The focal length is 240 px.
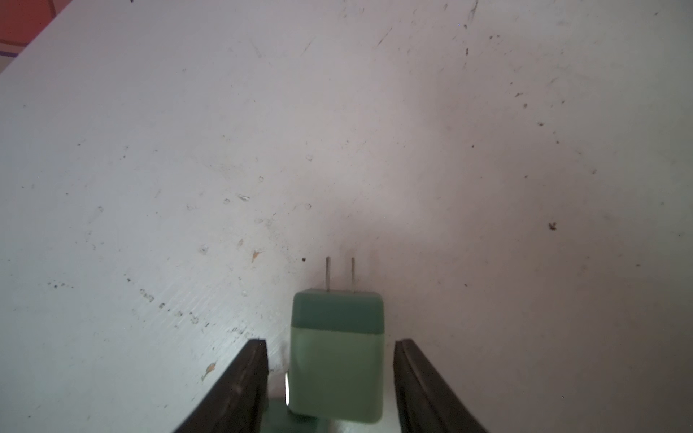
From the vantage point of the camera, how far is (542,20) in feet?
0.479

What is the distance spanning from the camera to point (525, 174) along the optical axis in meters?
0.129

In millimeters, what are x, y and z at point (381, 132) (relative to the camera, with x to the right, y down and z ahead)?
(27, -47, 147)

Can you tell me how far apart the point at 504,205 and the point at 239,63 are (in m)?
0.193

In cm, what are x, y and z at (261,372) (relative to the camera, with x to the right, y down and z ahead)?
(-2.6, 4.9, 8.2)

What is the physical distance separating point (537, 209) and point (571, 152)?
0.035m

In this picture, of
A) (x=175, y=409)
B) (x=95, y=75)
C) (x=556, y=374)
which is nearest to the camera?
(x=556, y=374)

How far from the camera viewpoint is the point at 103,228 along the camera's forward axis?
16.4 cm

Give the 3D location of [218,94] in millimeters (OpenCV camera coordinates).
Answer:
(-84, -81, 173)

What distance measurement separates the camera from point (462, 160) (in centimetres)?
13.5

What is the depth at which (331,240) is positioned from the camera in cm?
13.7

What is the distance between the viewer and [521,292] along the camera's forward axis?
117 mm

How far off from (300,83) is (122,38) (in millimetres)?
171

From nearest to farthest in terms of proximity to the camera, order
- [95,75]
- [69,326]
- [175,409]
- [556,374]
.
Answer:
[556,374] < [175,409] < [69,326] < [95,75]

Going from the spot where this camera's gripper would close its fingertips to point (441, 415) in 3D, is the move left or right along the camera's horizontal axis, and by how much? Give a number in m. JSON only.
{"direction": "right", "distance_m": 0.026}

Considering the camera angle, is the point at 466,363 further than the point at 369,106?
No

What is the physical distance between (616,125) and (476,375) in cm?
14.1

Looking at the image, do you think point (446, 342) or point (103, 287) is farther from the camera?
point (103, 287)

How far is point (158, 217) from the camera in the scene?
159 millimetres

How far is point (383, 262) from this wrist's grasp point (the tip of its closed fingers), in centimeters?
5.1

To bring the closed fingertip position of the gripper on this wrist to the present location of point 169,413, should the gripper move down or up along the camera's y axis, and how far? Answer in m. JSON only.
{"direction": "down", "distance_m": 0.049}

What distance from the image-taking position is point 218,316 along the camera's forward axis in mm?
138

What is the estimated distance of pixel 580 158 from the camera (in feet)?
0.413

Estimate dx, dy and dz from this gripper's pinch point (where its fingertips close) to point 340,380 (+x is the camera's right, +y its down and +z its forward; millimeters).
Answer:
(1, 13, 6)

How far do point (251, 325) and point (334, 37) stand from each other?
181mm

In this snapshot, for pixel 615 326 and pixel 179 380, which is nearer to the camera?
pixel 615 326

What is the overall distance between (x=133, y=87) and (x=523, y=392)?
0.305m
